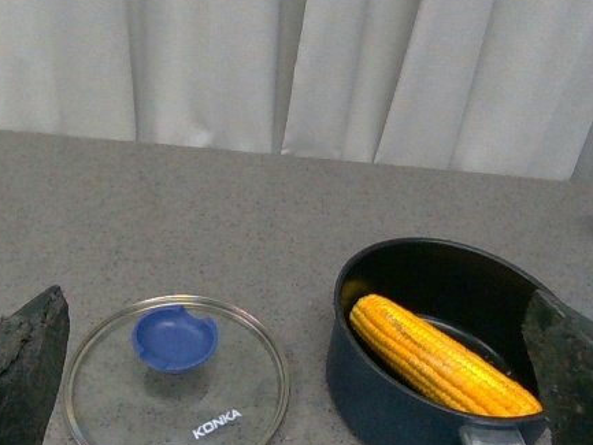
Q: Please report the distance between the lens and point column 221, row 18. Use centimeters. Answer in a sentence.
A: The photo places point column 221, row 18 at a depth of 62.9 cm.
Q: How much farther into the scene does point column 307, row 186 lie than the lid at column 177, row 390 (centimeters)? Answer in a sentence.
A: The depth of point column 307, row 186 exceeds that of the lid at column 177, row 390 by 27.0 cm.
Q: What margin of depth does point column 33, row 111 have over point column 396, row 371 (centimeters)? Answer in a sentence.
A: How much farther point column 33, row 111 is than point column 396, row 371 from the camera: 28.9 cm.
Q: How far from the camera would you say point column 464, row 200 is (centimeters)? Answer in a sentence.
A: From the viewpoint of this photo, point column 464, row 200 is 69.6 cm away.
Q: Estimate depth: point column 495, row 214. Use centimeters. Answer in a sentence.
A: The estimated depth of point column 495, row 214 from the camera is 67.8 cm.
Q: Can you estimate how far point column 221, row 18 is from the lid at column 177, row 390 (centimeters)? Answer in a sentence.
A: The vector from the lid at column 177, row 390 to point column 221, row 18 has a length of 42.8 cm.
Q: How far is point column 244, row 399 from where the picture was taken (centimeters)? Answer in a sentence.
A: Relative to the camera, point column 244, row 399 sits at a depth of 41.2 cm.
